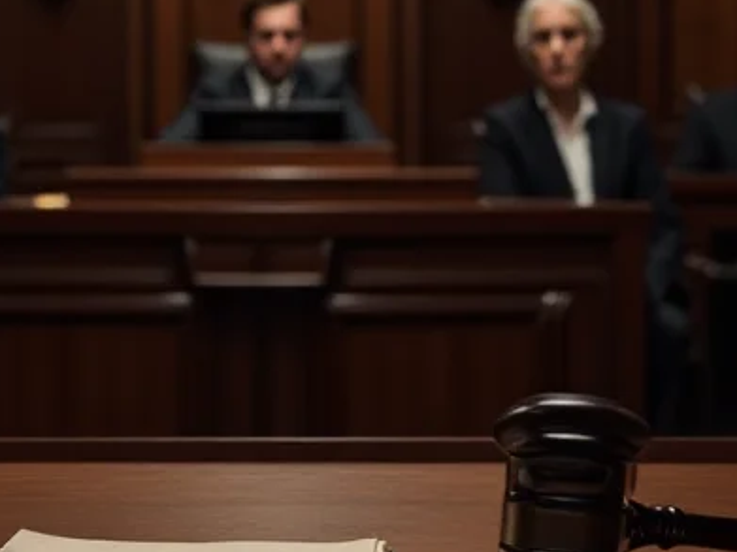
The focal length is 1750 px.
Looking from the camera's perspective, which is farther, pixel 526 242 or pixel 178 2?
pixel 178 2

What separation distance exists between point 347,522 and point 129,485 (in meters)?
0.24

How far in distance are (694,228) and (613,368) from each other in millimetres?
1323

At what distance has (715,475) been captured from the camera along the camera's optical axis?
1.61 m

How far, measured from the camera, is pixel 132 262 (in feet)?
12.8

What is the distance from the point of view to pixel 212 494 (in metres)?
1.50

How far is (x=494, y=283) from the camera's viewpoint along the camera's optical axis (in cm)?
389

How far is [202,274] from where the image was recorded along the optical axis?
3.95m

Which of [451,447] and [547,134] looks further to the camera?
[547,134]

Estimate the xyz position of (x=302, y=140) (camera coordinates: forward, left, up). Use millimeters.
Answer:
(5398, 204, 420)

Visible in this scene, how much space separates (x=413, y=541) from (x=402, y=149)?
702 centimetres

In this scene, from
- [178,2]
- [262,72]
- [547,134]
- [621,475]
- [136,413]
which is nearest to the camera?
[621,475]

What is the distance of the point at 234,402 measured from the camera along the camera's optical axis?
12.9ft

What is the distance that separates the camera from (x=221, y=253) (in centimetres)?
395

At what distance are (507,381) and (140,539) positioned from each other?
260cm

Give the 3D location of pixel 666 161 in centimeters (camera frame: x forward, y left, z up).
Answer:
(835, -141, 55)

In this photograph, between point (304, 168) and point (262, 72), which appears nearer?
point (304, 168)

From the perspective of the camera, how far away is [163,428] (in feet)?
12.7

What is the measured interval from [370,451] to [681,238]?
336cm

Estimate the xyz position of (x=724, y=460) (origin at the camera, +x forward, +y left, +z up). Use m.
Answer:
(1.68, -0.34, -0.17)

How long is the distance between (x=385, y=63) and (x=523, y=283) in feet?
15.1

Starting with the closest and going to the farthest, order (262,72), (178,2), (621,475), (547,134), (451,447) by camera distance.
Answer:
(621,475)
(451,447)
(547,134)
(262,72)
(178,2)

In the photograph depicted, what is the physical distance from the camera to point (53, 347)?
3.83 metres
